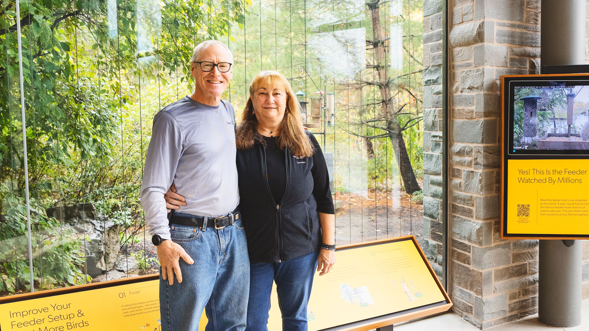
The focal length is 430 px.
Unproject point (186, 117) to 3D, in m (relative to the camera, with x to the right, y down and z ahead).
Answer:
(-0.42, -0.19, 1.66)

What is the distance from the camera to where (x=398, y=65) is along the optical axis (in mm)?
3020

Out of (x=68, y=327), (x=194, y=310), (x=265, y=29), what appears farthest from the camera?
(x=265, y=29)

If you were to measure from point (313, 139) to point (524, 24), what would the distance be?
1895 millimetres

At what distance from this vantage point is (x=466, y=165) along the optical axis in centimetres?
296

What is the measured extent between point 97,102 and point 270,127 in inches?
36.5

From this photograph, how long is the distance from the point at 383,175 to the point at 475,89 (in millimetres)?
825

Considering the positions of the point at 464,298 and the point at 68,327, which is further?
the point at 464,298

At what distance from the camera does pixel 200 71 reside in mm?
1699

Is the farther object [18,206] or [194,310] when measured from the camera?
[18,206]

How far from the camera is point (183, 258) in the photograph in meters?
1.62

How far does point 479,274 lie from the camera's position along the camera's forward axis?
2.91 meters

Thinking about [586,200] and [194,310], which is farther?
[586,200]

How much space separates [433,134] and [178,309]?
2.21m

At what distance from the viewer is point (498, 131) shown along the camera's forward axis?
2.87 meters

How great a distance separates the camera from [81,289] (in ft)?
6.63

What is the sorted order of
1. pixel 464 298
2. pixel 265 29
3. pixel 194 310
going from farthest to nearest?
pixel 464 298
pixel 265 29
pixel 194 310

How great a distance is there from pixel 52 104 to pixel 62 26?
0.38 metres

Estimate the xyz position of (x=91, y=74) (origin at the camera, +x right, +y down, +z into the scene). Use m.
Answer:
(-1.01, -0.45, 2.14)

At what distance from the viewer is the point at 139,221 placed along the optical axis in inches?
90.5

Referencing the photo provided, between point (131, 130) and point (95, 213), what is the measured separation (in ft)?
1.52

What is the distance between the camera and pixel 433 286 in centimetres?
282

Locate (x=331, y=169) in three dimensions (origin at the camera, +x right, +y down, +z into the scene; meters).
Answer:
(0.24, 0.03, 2.82)
